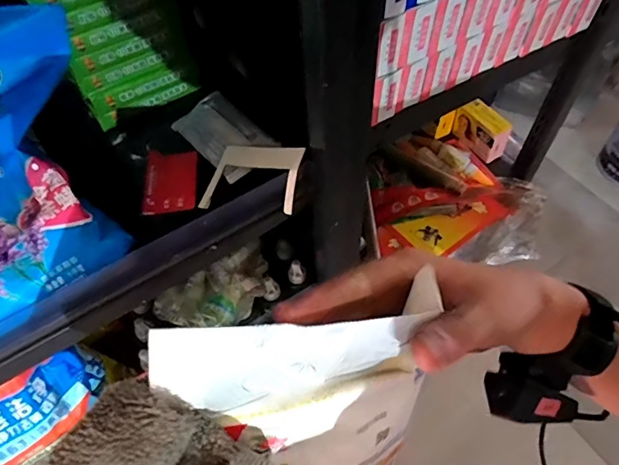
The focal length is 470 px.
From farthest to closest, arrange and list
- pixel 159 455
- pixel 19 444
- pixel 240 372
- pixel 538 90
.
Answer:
pixel 538 90
pixel 19 444
pixel 240 372
pixel 159 455

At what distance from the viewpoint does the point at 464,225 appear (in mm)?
756

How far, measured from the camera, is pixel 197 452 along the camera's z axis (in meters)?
0.198

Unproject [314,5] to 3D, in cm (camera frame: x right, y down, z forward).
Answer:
(0.4, -15.5, 32.0)

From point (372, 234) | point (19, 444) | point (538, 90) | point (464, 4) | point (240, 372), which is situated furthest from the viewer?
point (538, 90)

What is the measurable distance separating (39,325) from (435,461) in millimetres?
1325

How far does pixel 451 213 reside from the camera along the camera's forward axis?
0.750 m

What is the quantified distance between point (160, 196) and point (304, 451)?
1.065 ft

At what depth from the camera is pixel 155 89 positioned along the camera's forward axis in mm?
554

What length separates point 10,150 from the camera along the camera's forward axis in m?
0.403

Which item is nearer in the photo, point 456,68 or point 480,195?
point 456,68

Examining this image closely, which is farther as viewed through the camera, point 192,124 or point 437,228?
point 437,228

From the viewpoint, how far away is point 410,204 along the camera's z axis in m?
0.744

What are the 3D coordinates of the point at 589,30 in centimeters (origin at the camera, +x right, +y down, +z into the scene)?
(33.8, -24.4, 56.6)

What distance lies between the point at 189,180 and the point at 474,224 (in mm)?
474

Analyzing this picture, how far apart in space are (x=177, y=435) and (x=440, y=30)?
1.372 feet

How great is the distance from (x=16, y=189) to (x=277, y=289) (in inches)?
14.20

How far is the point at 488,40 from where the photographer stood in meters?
0.500

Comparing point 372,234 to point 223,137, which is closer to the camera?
point 223,137

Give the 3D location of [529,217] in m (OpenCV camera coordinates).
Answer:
(0.362, -0.025, 0.771)

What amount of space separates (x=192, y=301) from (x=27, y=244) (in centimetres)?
23.7

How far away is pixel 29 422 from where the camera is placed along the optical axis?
551mm

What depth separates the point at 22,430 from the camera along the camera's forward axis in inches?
21.58
